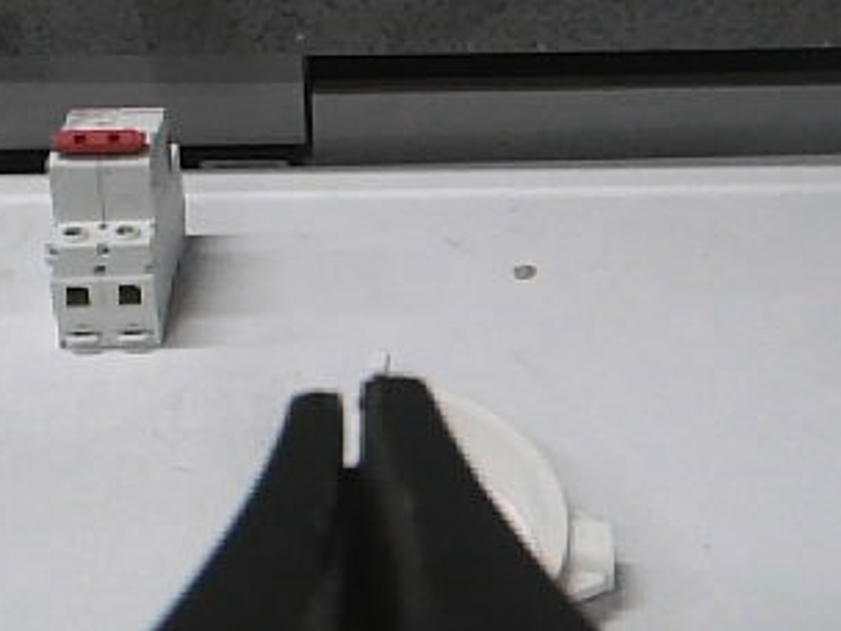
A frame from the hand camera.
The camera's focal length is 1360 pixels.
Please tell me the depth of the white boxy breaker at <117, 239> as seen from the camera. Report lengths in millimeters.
Approximately 457 mm.
